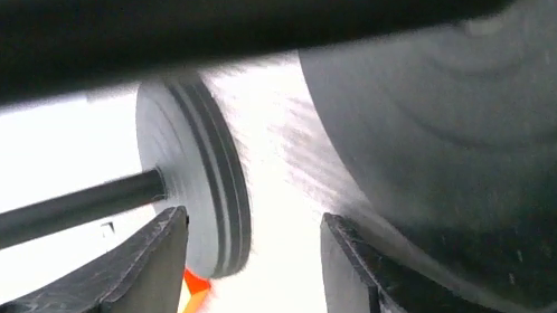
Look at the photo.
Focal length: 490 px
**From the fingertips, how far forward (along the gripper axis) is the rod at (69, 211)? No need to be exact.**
Estimated 4 centimetres.

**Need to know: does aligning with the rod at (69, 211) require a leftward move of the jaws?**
Yes.

